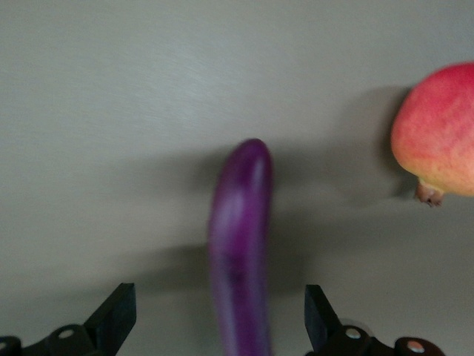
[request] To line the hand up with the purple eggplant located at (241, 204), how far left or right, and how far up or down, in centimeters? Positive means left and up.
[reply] (-1, 5)
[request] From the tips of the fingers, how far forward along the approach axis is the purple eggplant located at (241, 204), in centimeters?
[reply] 2
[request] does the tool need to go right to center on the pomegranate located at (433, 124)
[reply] Yes
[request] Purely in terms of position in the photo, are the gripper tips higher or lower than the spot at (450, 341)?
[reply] Higher
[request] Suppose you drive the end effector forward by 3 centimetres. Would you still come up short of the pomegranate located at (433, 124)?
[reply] No
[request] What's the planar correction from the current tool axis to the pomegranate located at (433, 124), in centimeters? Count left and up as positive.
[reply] (-13, 10)
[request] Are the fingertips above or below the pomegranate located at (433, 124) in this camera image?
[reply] Below
